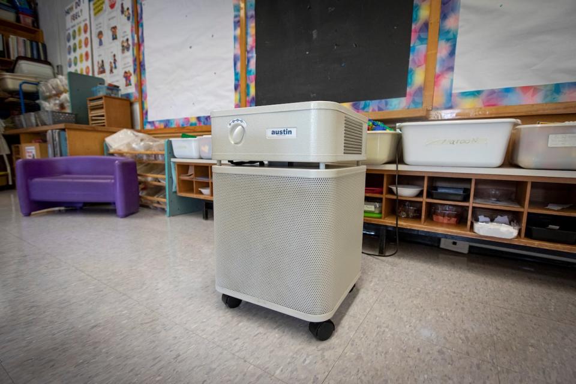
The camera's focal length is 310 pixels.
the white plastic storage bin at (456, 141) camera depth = 46.8 inches.
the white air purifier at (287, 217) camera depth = 33.4 inches.
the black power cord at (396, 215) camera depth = 52.2 inches.
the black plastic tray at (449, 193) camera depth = 51.3 inches.
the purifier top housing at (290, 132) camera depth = 32.2 inches.
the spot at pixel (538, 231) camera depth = 44.8 inches.
